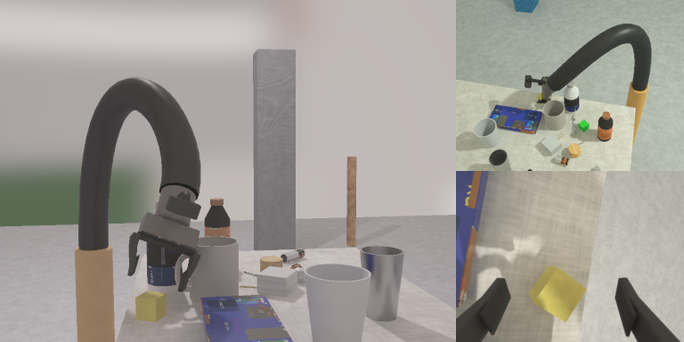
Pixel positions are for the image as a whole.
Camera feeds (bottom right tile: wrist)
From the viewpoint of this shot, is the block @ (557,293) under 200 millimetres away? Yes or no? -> yes
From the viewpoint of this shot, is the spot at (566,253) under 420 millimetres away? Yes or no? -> yes
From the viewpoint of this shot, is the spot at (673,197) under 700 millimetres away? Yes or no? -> no
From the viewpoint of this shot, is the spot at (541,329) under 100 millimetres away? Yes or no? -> no
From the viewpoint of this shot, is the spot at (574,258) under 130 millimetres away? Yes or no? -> no
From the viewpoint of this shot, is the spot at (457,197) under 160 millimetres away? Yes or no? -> yes
